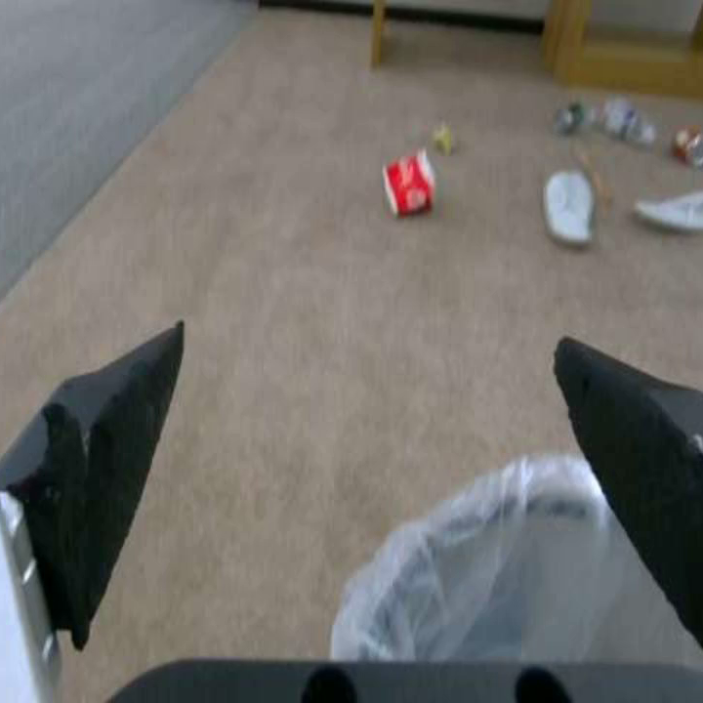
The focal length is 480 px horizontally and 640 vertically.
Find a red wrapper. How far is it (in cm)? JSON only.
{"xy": [407, 177], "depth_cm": 101.8}
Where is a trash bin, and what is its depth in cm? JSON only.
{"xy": [520, 569], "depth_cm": 27.2}
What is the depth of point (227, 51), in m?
1.693
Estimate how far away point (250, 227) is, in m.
0.947
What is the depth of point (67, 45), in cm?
167.6
